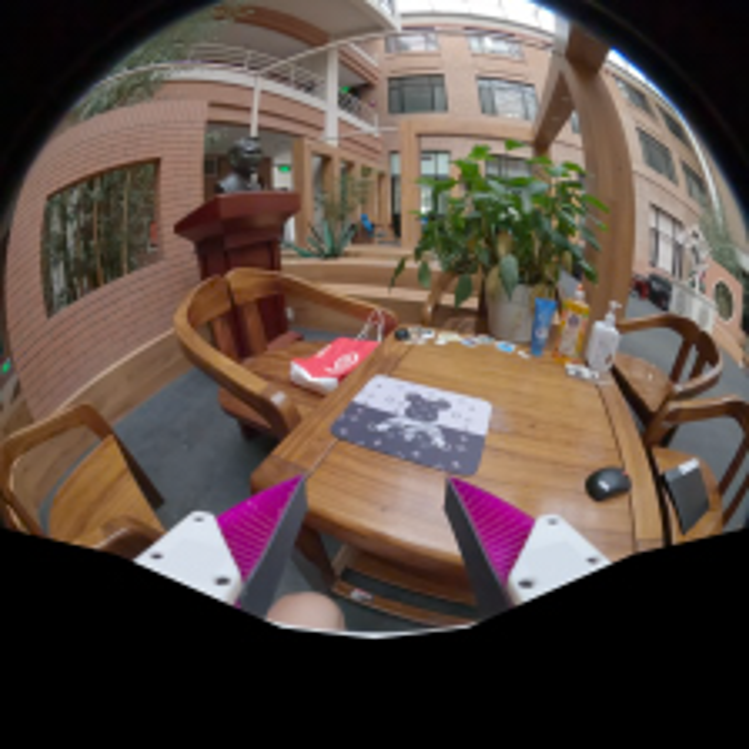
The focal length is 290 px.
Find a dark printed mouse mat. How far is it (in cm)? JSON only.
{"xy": [416, 422], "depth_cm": 50.4}
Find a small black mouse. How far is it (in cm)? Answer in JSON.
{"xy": [606, 483], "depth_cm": 31.5}
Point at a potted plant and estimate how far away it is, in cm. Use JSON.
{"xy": [503, 229], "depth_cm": 98.0}
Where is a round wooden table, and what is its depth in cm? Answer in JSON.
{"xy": [503, 443], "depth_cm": 45.6}
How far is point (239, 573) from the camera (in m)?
0.068
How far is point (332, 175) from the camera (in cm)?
514.5
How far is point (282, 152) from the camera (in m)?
5.350
